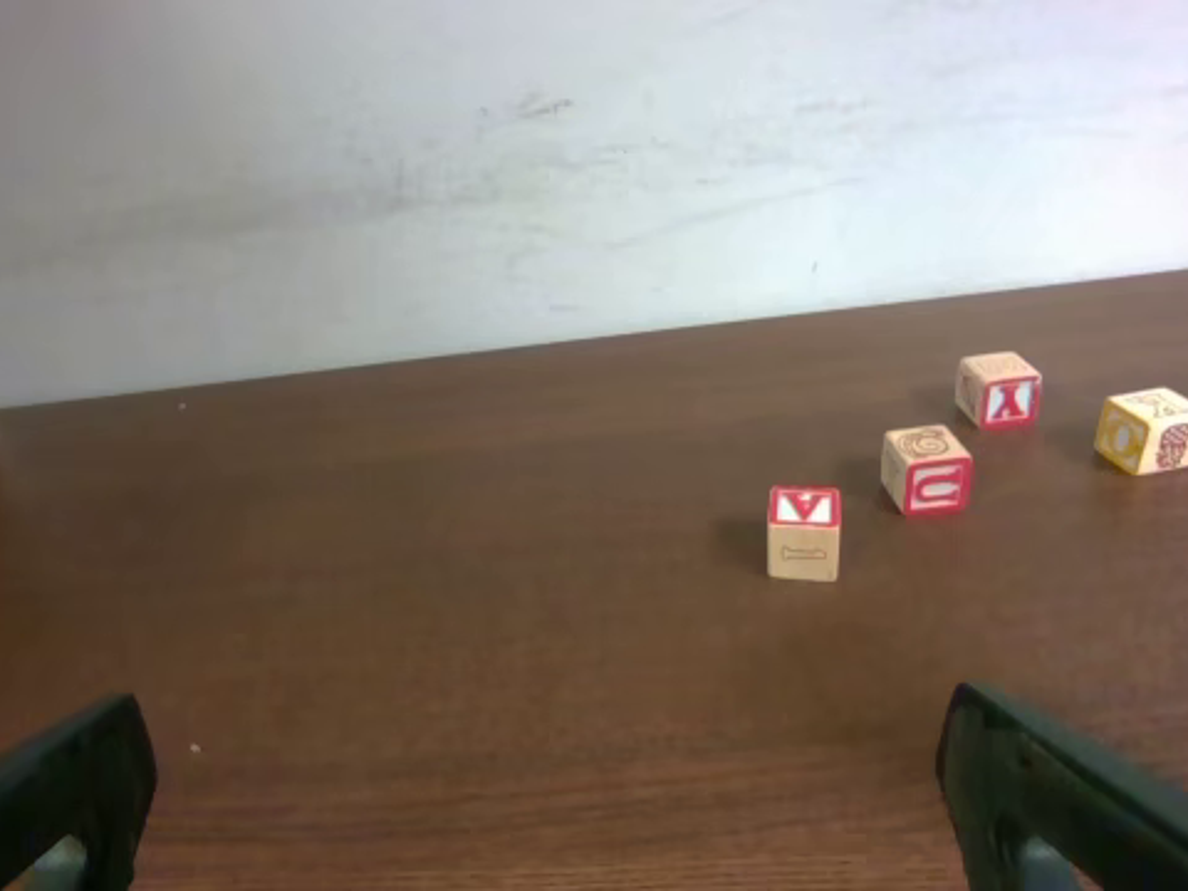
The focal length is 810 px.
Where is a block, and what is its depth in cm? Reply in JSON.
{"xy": [1152, 434], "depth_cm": 37.5}
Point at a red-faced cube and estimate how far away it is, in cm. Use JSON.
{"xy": [998, 379], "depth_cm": 42.9}
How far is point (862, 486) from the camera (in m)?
0.417
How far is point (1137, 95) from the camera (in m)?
0.531
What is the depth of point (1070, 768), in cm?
7.4
